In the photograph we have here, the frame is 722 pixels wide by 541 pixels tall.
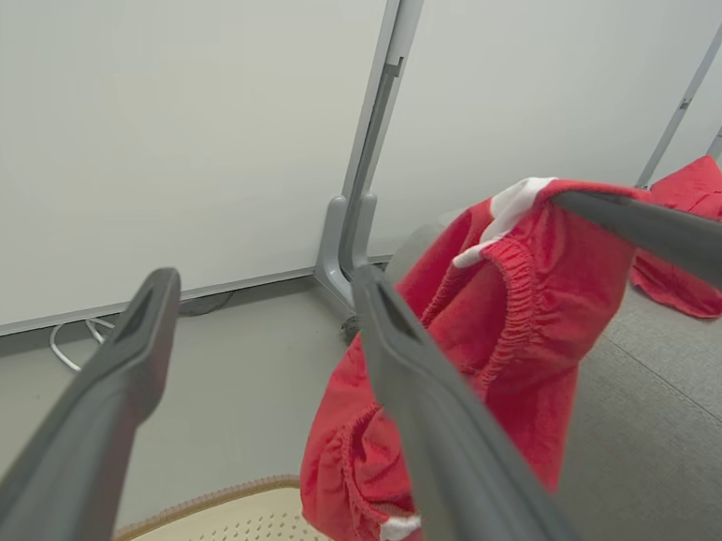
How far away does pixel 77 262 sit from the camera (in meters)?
0.64

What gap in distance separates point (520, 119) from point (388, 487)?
3.247 feet

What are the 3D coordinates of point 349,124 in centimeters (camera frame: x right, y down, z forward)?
(-2.0, -26.4, 82.0)

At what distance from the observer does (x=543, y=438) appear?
24.5 centimetres

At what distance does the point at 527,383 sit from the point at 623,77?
1.23m

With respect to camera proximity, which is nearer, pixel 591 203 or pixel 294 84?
pixel 591 203

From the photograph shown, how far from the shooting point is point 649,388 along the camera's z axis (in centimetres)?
45.3

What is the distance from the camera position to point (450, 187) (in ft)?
3.56

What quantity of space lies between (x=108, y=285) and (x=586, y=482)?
68.2 centimetres

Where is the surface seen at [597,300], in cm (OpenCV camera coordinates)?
(10.4, 1.3, 22.4)

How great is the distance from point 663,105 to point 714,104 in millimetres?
161

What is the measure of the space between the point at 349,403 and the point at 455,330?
0.11 metres

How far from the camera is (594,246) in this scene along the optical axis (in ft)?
0.72

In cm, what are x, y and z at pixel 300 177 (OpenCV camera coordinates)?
(-10.8, -17.1, 81.7)

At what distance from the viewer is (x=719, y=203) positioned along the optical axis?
19.59 inches

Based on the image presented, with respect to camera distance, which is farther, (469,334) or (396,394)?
(469,334)

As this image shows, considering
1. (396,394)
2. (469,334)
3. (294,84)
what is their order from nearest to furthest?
(396,394), (469,334), (294,84)

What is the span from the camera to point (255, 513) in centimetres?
46.4

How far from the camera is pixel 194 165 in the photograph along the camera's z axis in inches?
26.61

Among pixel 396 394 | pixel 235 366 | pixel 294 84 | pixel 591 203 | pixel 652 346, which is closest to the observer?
pixel 396 394

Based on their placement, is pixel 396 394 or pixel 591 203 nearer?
pixel 396 394

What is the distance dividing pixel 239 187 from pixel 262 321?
0.949 ft

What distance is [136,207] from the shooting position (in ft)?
2.13
